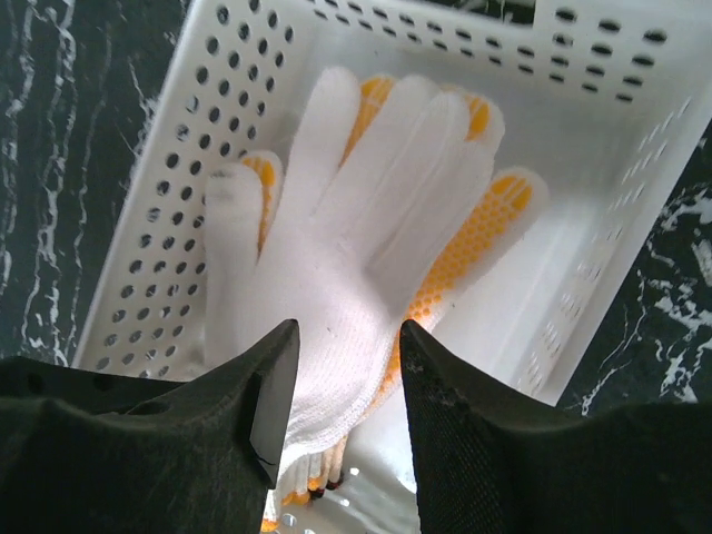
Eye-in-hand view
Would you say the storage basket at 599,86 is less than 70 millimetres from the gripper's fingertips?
No

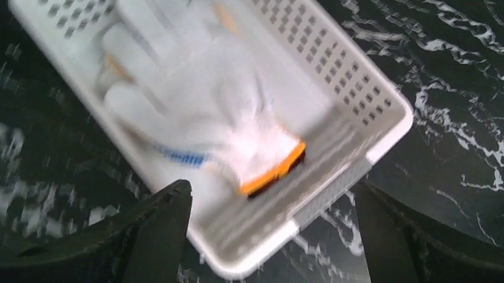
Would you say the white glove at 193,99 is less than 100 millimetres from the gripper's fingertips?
No

